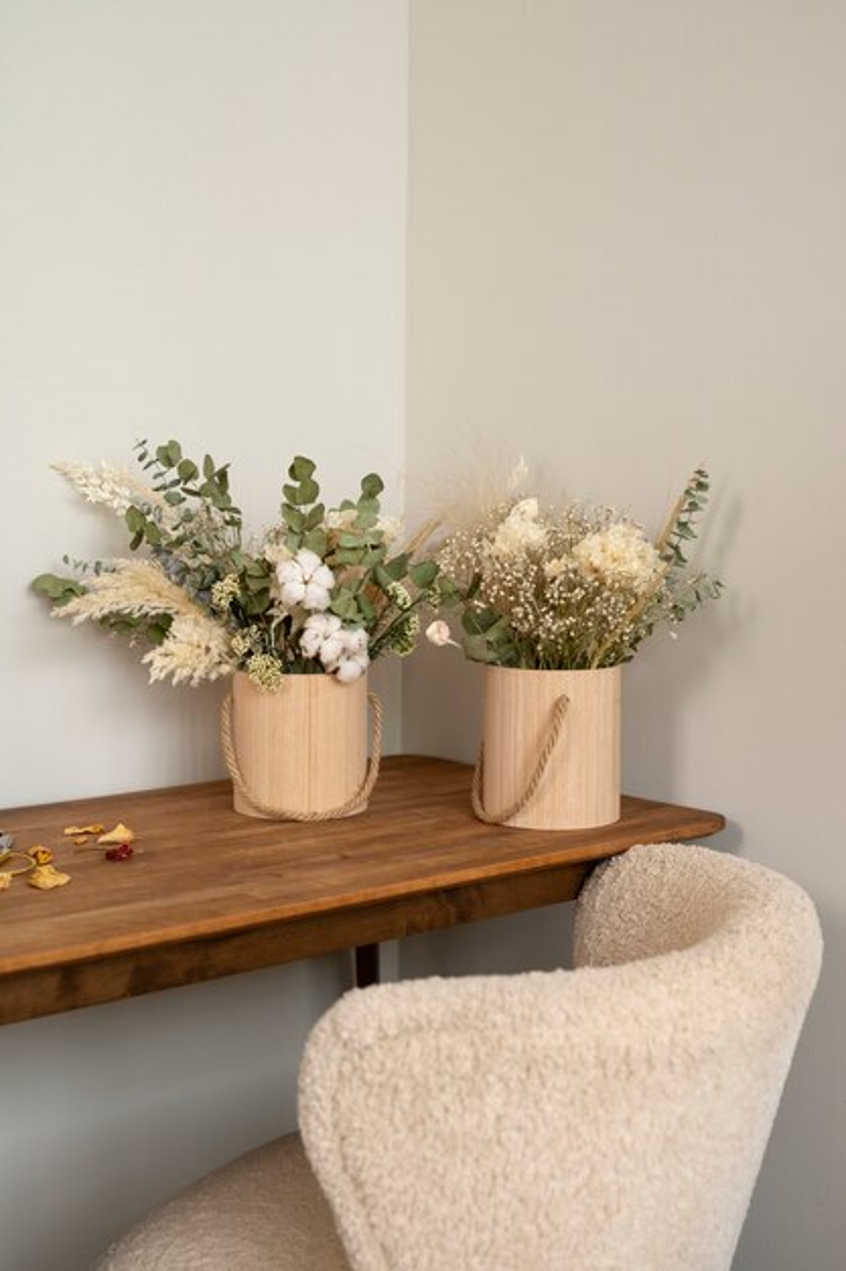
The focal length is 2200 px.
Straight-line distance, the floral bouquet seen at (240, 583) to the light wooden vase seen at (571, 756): 0.4 metres.
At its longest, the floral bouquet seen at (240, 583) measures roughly 0.5 metres.
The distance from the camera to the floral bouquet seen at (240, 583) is 2.5 metres.
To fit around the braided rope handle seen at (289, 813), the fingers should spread 0.2 metres.
